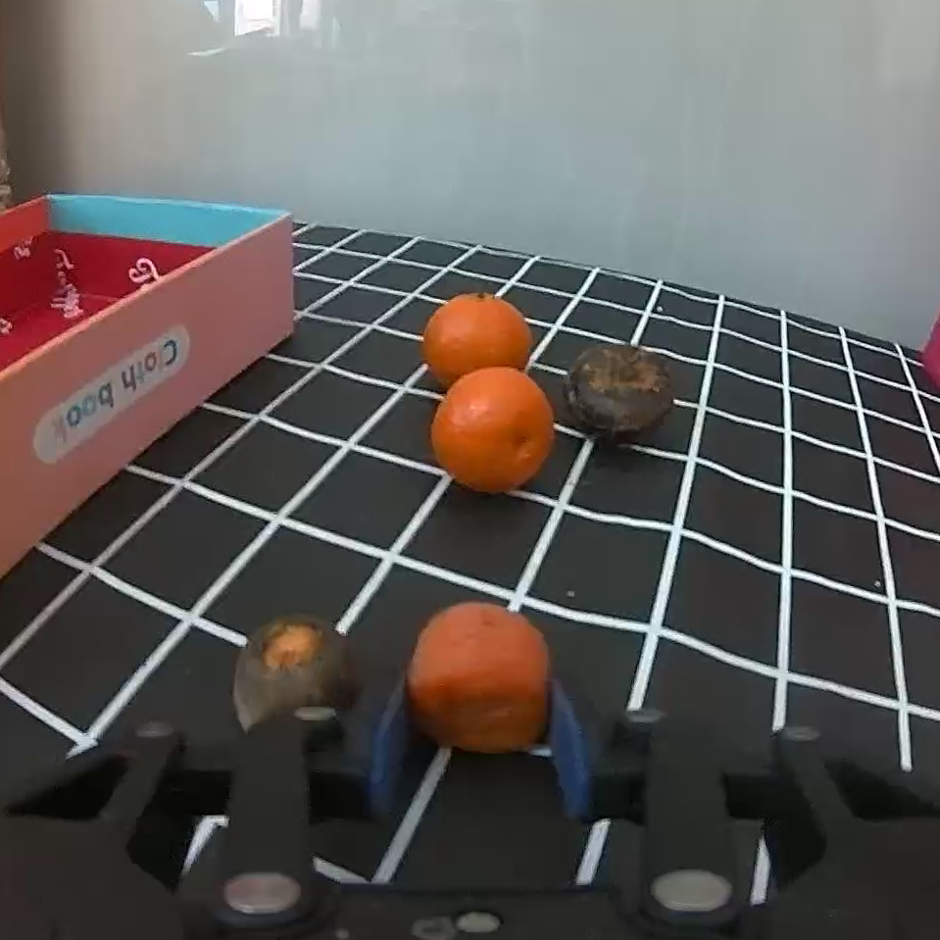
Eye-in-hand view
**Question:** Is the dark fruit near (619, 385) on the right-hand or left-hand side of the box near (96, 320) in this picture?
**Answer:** right

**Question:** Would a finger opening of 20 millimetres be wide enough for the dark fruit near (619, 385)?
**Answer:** no

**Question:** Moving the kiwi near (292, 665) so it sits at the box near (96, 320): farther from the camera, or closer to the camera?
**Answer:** farther

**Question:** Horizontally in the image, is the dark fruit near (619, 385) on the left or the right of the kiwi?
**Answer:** right

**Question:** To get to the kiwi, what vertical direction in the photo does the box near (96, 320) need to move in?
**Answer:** down

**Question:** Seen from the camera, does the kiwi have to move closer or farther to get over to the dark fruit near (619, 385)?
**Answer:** farther

